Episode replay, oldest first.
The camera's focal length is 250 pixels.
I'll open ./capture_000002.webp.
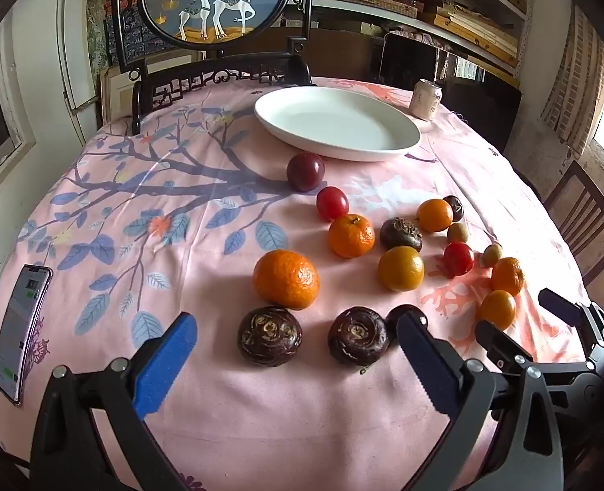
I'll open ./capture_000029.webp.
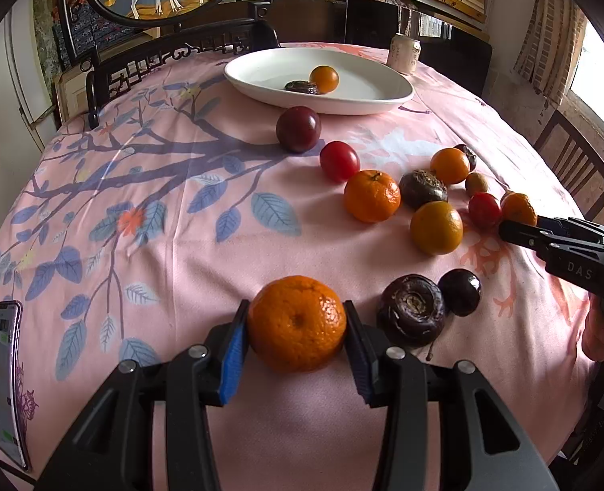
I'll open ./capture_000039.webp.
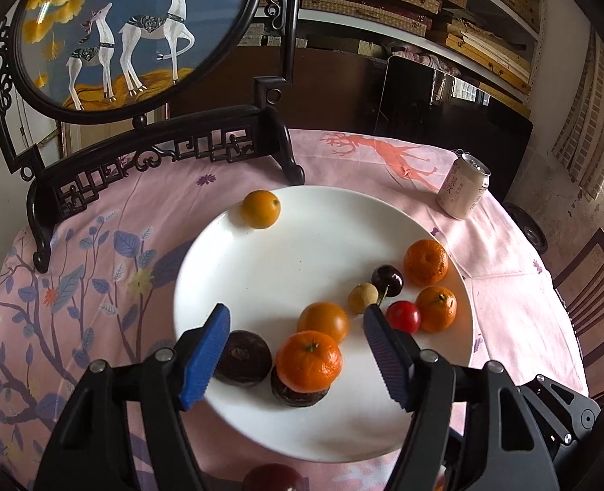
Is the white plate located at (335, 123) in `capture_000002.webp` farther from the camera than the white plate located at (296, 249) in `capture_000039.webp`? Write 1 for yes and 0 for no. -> 1
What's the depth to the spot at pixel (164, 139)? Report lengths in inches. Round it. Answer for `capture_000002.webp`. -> 13in.
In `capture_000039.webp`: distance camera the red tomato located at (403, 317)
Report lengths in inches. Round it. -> 7in.
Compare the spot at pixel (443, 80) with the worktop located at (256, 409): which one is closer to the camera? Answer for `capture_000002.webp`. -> The worktop located at (256, 409).
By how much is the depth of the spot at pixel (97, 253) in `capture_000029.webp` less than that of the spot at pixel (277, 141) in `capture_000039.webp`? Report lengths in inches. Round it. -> 7in.
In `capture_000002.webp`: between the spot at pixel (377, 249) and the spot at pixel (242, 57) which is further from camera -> The spot at pixel (242, 57).
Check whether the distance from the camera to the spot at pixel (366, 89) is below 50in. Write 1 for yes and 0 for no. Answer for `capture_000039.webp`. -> 1
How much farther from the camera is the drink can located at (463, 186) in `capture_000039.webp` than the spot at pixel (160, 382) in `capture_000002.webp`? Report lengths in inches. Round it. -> 9in.
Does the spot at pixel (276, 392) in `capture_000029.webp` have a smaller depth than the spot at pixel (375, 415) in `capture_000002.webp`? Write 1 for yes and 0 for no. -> 1
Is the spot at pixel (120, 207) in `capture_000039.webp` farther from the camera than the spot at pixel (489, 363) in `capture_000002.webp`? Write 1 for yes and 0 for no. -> 1
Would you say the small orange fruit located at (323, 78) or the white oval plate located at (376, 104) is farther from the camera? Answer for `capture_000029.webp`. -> The small orange fruit.
